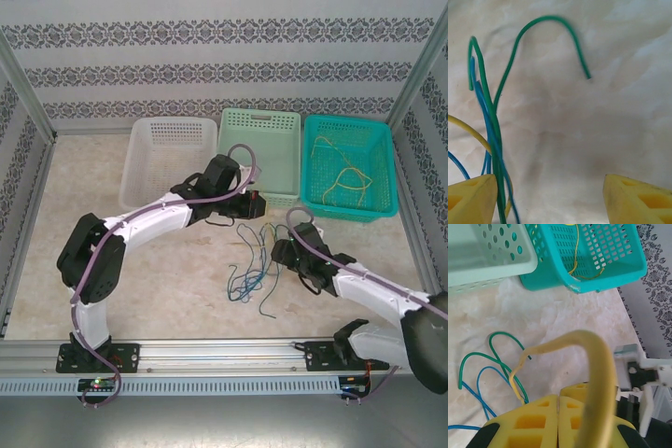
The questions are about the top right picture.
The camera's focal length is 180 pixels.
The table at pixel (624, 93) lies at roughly 11 cm from the camera.
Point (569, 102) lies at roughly 12 cm from the camera.
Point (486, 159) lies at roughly 14 cm from the camera.
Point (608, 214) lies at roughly 9 cm from the camera.
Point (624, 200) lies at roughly 7 cm from the camera.
